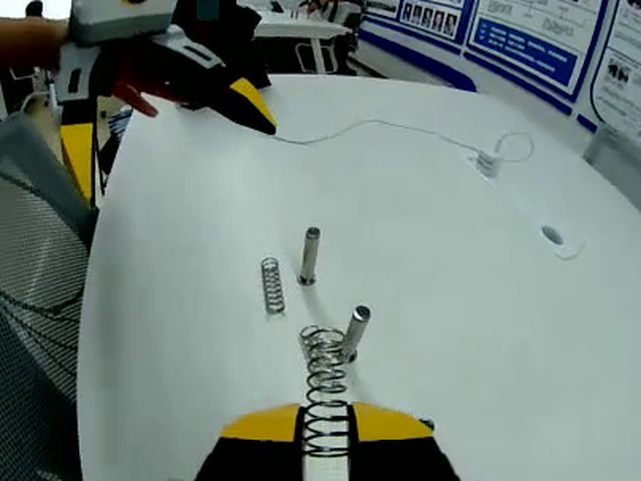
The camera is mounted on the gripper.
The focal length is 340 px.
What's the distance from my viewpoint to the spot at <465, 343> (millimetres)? Somewhere near 269 mm.
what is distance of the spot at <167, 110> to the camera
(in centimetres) Depth: 57 cm.
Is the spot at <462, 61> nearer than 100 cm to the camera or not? no
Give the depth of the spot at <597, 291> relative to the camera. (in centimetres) Depth: 34 cm.
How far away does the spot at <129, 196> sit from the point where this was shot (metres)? 0.36 m from the camera.
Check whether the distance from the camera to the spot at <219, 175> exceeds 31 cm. yes
